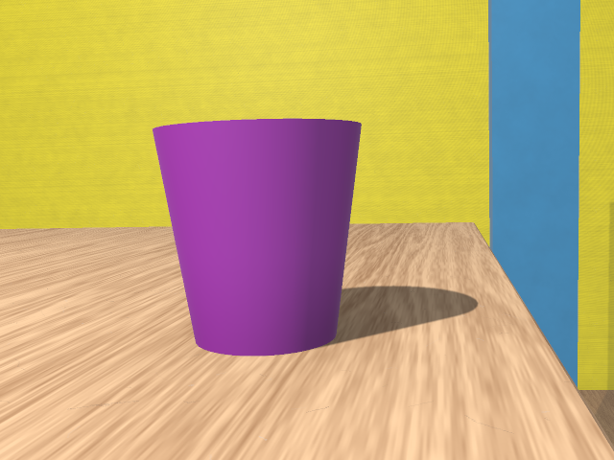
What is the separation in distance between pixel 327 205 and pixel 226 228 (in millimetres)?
39

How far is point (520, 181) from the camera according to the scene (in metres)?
1.202

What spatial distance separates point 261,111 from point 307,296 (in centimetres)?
259.6

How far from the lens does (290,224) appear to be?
230 millimetres

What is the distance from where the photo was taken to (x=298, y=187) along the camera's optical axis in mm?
229

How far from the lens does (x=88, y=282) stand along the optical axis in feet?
1.396

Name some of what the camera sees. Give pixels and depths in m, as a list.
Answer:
- cup (261, 228): 0.229 m

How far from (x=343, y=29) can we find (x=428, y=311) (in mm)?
2565

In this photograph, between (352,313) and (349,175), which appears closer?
(349,175)

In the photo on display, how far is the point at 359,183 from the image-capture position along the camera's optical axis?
2759 mm

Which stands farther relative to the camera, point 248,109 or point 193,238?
point 248,109

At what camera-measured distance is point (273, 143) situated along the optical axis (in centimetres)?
22.2

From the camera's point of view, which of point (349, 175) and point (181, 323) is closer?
point (349, 175)

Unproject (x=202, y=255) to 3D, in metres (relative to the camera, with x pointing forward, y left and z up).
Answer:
(0.237, 0.039, -0.010)

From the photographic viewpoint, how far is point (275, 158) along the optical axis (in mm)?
223

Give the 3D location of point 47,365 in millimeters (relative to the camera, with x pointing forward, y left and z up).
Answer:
(237, 98, -51)

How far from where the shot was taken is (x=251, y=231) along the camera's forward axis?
0.750 ft

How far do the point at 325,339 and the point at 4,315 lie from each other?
0.182 meters
